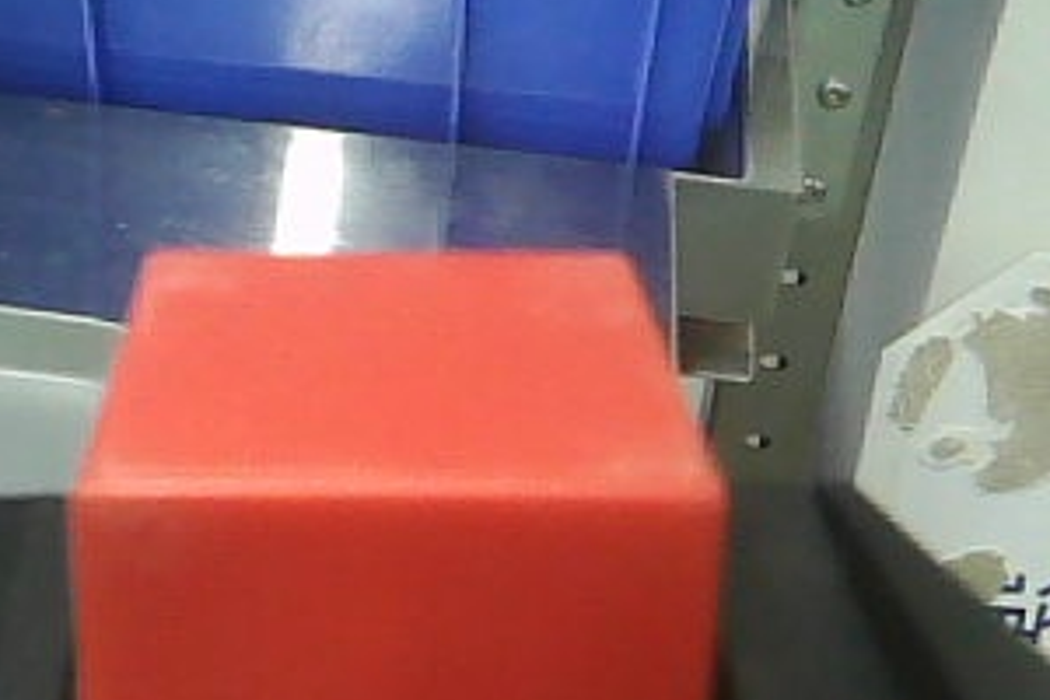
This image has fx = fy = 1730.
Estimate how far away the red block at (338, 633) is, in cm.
8.6
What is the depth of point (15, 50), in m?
0.634
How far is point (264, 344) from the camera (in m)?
0.098
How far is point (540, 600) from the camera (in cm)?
8.7
